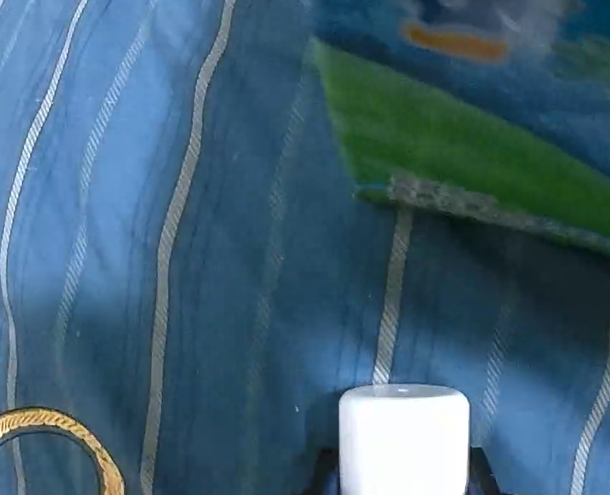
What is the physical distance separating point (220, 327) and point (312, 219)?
4.2cm

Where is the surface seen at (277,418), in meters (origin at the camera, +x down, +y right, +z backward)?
(0.050, -0.009, -0.124)

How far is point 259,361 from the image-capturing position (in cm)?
12.6

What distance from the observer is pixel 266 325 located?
128 millimetres

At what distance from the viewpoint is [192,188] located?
0.442 feet

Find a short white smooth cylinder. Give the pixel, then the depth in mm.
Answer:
(403, 489), 86 mm

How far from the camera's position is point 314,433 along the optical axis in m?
0.121

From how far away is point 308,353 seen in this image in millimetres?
125

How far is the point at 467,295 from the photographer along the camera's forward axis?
4.70 inches

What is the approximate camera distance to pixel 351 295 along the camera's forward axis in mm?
125

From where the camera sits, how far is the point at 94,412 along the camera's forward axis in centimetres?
13.0

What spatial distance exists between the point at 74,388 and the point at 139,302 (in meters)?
0.039

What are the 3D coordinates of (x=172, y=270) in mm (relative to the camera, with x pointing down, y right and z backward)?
(6, -42, -134)

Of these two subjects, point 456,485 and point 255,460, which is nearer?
point 456,485

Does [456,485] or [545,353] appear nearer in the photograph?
[456,485]

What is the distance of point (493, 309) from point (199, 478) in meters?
0.107

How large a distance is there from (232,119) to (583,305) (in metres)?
0.123
